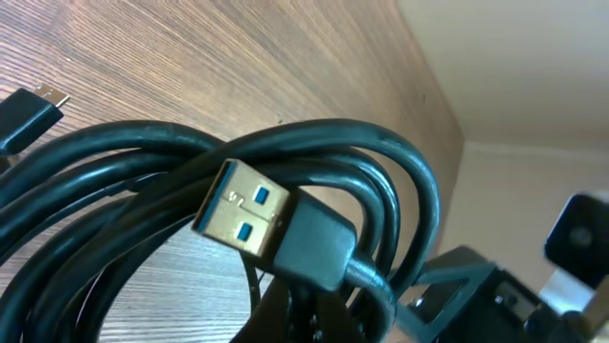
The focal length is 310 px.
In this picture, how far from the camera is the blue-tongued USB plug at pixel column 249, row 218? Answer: About 6.9 cm.
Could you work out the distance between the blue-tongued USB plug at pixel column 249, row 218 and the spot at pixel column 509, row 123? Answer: About 85.3 cm.
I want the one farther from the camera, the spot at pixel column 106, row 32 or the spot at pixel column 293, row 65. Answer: The spot at pixel column 293, row 65.
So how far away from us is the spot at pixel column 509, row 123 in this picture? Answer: About 74.1 cm.
